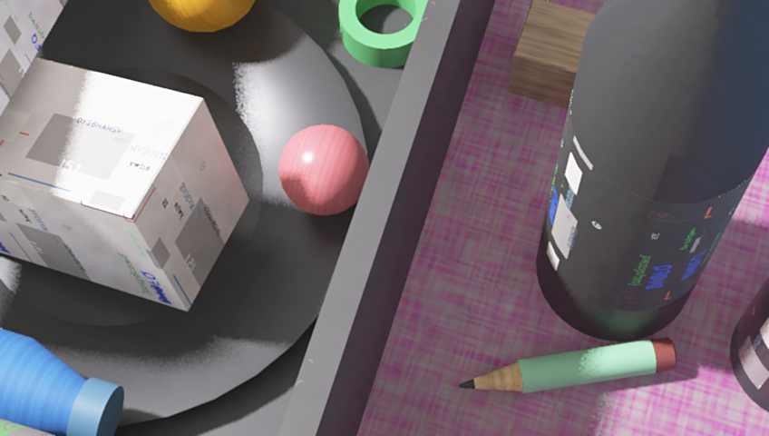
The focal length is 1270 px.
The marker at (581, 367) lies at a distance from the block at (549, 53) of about 6.2 inches.
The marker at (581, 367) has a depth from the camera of 22.8 inches.
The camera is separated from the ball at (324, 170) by 22.8 inches.
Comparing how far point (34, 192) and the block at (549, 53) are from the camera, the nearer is point (34, 192).
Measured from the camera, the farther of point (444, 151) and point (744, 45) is point (444, 151).
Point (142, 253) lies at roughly 21.2 inches from the camera.
